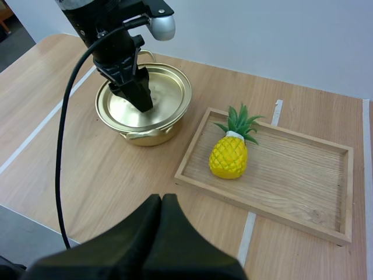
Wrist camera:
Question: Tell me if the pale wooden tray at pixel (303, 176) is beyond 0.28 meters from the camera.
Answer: yes

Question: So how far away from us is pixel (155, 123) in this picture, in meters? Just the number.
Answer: 0.364

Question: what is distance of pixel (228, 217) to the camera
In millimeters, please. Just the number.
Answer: 348

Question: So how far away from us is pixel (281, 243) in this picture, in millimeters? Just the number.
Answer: 325

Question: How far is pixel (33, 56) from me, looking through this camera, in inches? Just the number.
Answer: 23.5

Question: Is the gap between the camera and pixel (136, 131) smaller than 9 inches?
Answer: no

